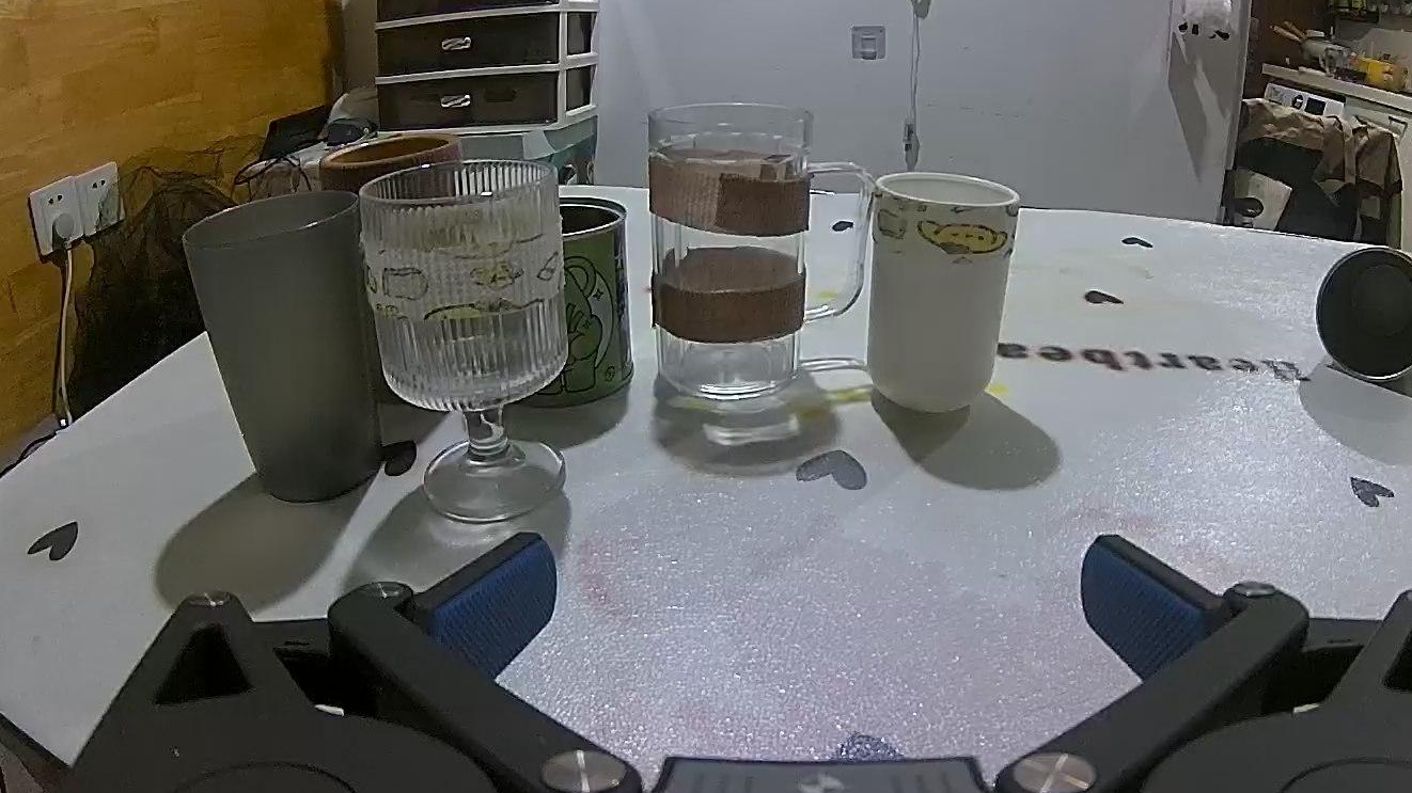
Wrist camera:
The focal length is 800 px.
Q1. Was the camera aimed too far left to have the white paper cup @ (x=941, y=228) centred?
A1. yes

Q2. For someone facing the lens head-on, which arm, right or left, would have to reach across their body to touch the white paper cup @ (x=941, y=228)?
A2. right

